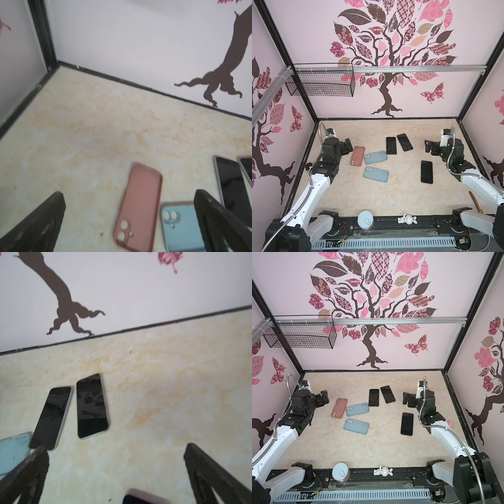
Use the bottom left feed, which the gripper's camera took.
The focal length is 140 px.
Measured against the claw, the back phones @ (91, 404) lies left.
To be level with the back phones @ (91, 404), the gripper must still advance 202 mm.
